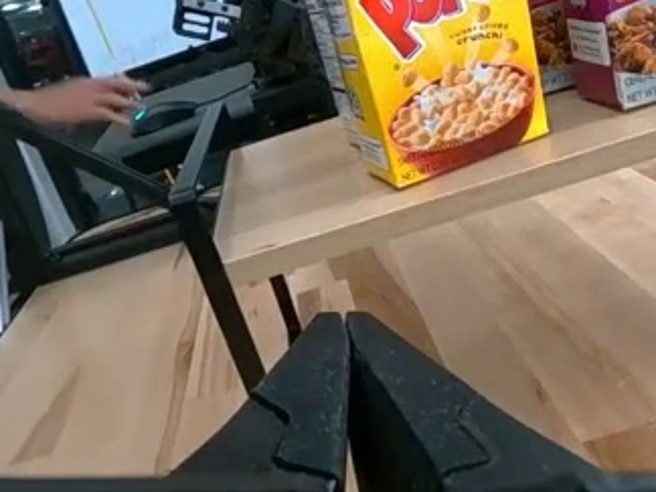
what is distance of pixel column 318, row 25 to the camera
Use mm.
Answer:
317 millimetres
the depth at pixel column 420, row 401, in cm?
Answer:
7.4 centimetres
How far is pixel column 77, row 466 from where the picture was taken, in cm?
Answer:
42.3 centimetres
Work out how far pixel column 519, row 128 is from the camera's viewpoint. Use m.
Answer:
0.284 metres
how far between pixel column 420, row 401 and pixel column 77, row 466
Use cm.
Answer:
41.0 centimetres
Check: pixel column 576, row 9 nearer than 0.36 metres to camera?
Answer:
Yes
